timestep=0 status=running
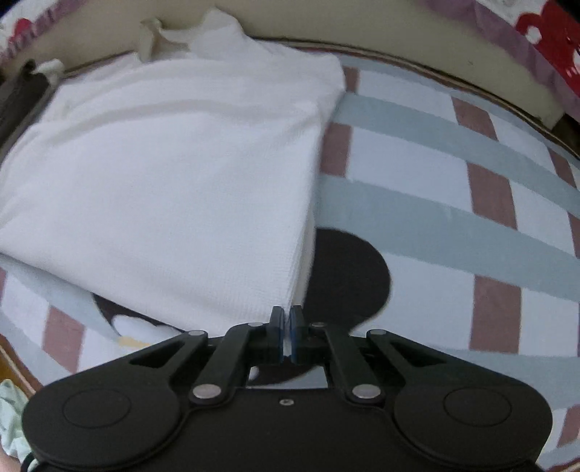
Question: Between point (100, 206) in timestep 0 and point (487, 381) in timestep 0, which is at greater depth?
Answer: Point (100, 206) in timestep 0.

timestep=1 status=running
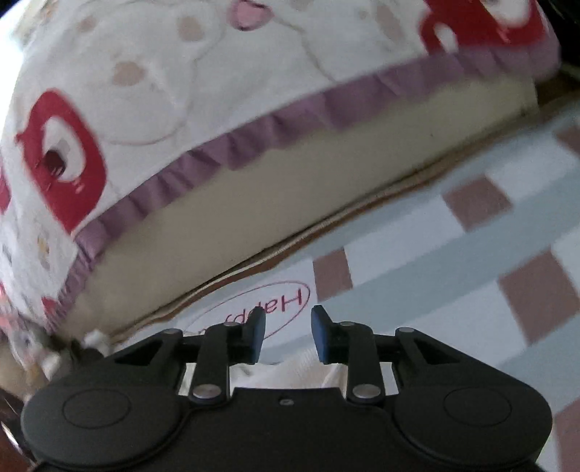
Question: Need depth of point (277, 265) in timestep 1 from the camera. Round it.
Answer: ~0.38 m.

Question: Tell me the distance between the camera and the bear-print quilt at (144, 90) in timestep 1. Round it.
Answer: ~0.24 m.

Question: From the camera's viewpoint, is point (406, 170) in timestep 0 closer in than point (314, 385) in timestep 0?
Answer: Nope.

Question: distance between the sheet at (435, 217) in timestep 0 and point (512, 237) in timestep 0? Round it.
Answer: ~0.10 m.

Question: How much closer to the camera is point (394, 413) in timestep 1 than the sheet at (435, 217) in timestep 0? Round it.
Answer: 0.17 m.

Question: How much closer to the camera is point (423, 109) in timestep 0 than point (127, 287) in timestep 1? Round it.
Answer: 0.23 m.

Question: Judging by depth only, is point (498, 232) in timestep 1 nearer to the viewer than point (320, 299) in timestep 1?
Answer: Yep.

